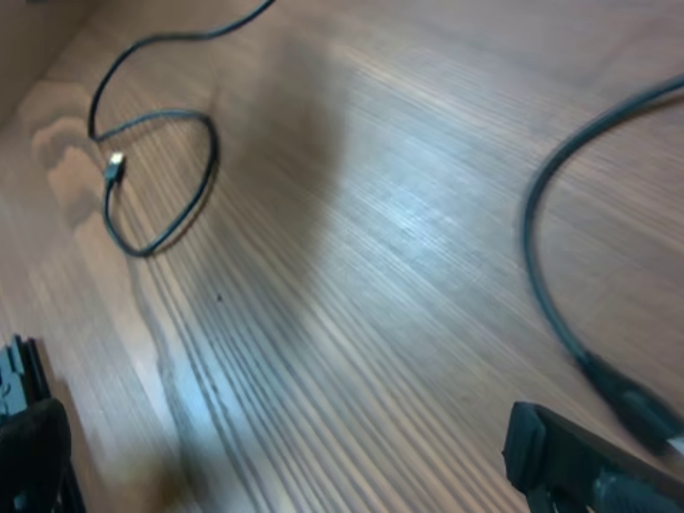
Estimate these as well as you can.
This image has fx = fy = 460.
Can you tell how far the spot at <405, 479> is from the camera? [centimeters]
It's 22.4 cm away.

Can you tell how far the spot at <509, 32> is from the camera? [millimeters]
Roughly 294 mm.

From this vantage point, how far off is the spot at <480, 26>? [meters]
Its depth is about 0.305 m.

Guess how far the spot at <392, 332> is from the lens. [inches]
The spot at <392, 332> sits about 10.0 in away.

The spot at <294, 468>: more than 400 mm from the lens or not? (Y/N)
N

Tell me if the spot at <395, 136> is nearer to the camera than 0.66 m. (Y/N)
Y

